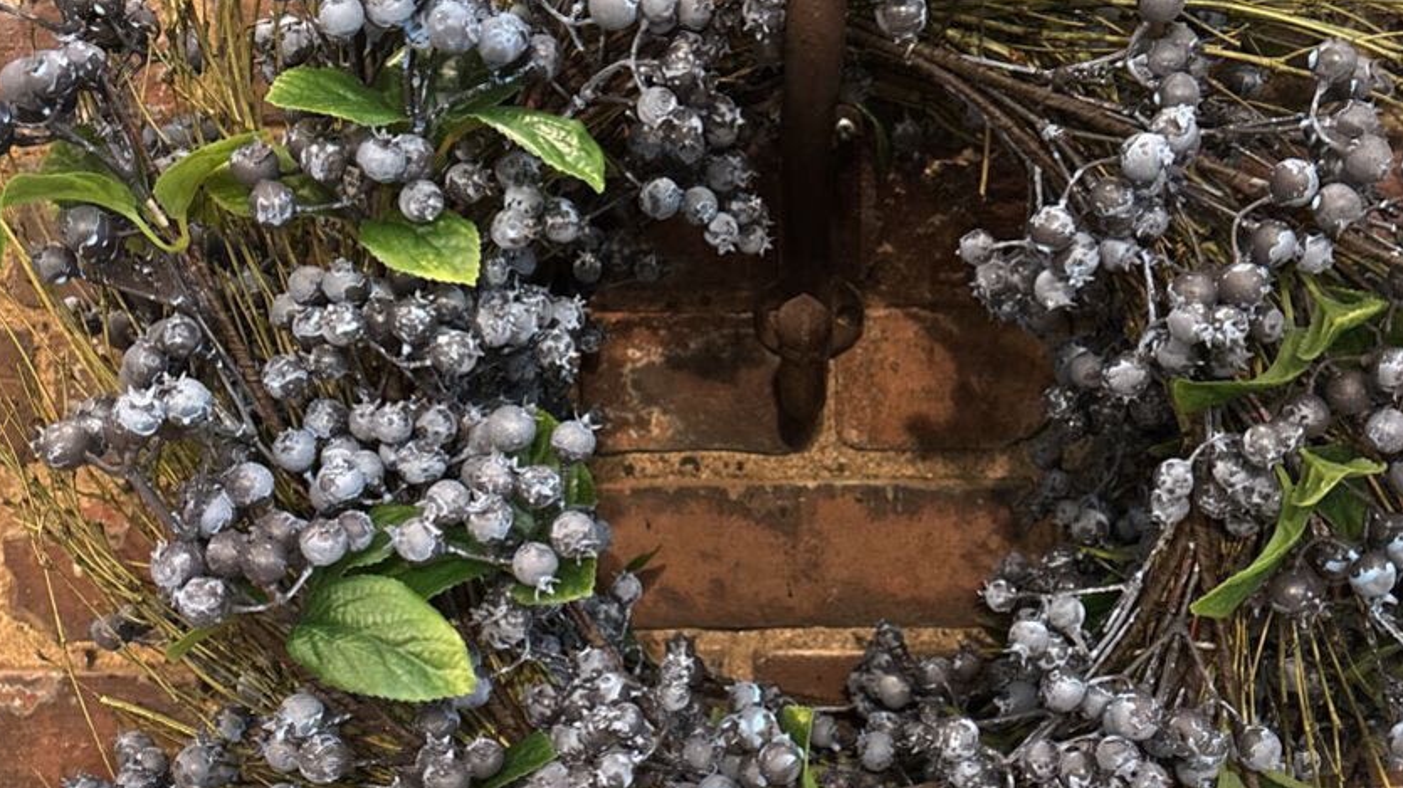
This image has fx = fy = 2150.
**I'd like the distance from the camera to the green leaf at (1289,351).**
69.0 cm

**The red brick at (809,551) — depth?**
90.0 cm

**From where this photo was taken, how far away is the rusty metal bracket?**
74.7 cm

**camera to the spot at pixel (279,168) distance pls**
69.5 cm

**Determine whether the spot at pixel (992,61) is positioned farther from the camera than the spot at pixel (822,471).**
no

